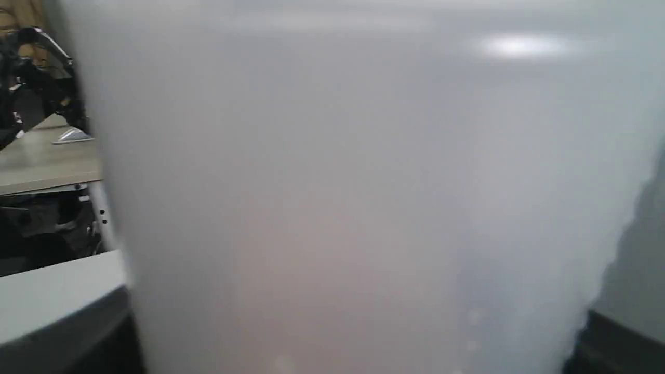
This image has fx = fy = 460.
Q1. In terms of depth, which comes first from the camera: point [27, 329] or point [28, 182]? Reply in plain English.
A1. Point [27, 329] is nearer the lens.

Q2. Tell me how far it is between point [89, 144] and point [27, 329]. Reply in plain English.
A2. It comes to 3.7 feet.

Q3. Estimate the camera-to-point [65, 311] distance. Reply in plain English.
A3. Depth: 2.0 feet.

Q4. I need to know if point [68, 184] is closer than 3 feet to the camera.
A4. Nope.

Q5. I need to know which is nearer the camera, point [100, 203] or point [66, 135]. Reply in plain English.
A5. Point [100, 203] is closest.

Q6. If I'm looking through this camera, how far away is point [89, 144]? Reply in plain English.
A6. Depth: 5.2 feet.

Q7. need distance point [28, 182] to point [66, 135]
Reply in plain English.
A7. Best guess: 1.7 feet.

